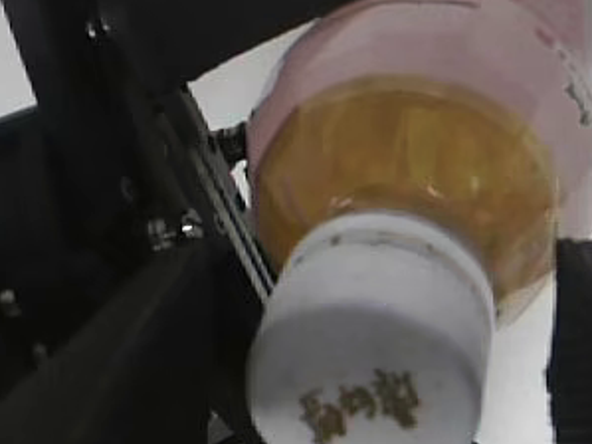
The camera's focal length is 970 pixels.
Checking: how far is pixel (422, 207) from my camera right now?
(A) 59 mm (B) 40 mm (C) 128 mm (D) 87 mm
C

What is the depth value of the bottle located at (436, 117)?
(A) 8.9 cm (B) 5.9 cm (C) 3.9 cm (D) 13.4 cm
D

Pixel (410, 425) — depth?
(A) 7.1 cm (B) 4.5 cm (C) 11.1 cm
C

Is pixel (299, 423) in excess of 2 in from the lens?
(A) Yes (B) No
A

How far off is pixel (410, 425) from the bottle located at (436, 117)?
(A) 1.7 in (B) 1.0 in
A

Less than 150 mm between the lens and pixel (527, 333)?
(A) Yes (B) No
B

